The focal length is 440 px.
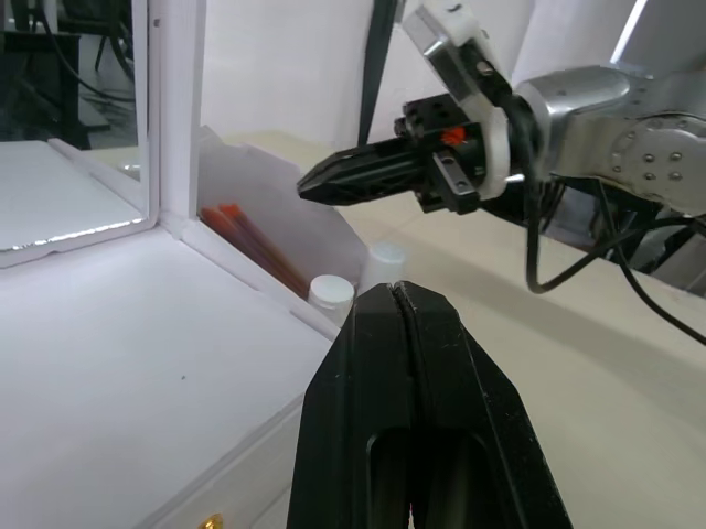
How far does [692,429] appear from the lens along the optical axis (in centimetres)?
34.1

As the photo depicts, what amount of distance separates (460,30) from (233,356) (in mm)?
172

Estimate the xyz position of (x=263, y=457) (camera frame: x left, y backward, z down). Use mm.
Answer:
(30, -153, 70)

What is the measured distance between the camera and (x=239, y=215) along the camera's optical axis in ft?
0.898

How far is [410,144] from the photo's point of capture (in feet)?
0.821

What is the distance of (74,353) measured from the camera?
0.502 feet

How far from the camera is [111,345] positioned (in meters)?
0.159

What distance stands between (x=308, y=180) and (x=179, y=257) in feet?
0.319

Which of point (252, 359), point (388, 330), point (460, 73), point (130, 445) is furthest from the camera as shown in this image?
point (460, 73)

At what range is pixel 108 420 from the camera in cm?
13.3

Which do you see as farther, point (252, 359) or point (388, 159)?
point (388, 159)

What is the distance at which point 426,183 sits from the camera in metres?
0.262

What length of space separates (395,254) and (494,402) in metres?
0.181

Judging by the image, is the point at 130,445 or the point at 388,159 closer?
the point at 130,445

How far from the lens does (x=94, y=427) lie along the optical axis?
130mm

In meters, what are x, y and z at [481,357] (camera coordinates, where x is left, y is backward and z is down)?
(-0.022, -0.070, 0.016)

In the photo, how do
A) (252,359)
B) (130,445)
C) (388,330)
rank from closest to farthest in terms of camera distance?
(388,330) < (130,445) < (252,359)

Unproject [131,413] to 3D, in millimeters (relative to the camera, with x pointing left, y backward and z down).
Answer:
(68, -137, 49)

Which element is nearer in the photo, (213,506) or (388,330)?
(388,330)

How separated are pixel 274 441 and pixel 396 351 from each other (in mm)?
106

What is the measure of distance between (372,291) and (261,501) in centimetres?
12.5

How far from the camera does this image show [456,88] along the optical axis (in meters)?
0.223

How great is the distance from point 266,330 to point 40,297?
0.090 metres
